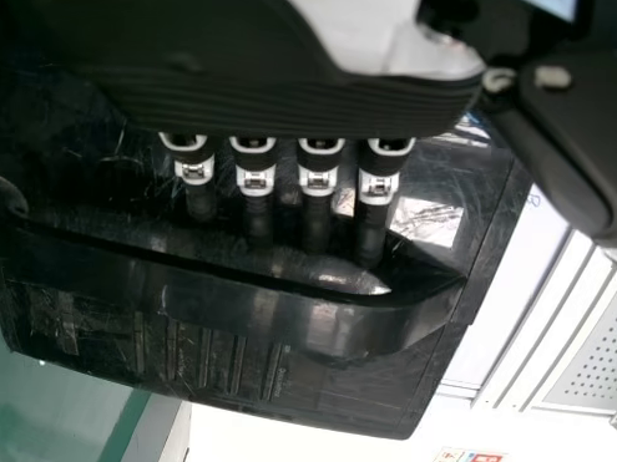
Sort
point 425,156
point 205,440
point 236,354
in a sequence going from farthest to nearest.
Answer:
1. point 205,440
2. point 236,354
3. point 425,156

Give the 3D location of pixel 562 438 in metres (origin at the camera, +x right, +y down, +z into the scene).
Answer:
(0.550, 0.449, 0.890)

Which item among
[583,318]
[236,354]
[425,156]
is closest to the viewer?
[425,156]

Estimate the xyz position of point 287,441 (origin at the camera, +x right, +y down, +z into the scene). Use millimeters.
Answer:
(-45, 457, 981)

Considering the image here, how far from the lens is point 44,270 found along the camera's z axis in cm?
18.7

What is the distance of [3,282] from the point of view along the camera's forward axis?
0.218 meters

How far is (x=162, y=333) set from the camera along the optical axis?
0.221m

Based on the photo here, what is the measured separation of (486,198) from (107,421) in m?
0.523

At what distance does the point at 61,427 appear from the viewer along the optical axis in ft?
1.258

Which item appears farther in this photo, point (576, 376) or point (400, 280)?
point (576, 376)

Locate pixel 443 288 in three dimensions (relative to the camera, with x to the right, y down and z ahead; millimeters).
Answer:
(53, 23, 185)

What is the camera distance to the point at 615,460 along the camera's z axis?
0.916m

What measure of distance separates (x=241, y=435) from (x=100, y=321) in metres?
0.869

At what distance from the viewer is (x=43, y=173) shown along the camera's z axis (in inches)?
7.22

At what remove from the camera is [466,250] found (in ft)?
0.606

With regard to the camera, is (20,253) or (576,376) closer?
(20,253)

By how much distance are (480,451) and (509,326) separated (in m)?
0.401

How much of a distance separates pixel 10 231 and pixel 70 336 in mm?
75

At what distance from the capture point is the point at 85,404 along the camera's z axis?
437mm

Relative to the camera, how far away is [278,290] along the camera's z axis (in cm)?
17.3

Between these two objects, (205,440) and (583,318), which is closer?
(583,318)

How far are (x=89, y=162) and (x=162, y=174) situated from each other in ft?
0.106

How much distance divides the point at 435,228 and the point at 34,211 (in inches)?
6.70
